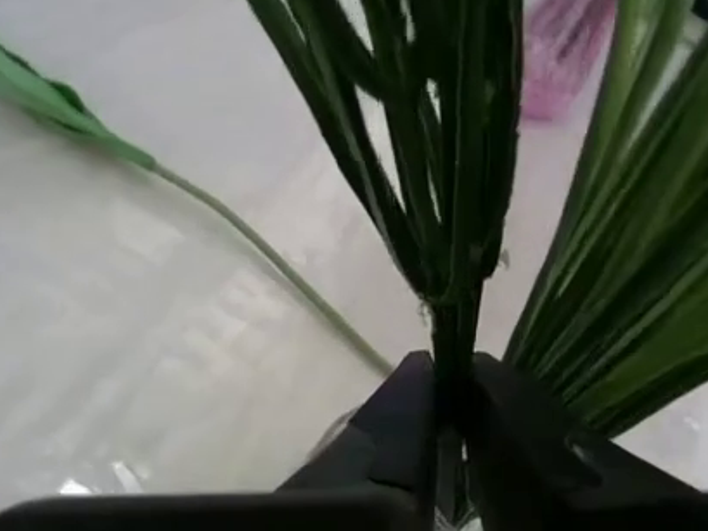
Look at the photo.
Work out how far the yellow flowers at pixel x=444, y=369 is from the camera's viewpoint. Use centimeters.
9.6 centimeters
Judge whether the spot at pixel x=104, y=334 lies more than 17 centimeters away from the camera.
yes
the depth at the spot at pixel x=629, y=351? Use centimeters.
9.6 centimeters
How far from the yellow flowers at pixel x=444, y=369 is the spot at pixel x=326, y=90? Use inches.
2.0 inches
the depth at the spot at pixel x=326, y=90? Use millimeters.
87 millimeters
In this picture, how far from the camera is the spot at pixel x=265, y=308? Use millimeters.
249 millimeters
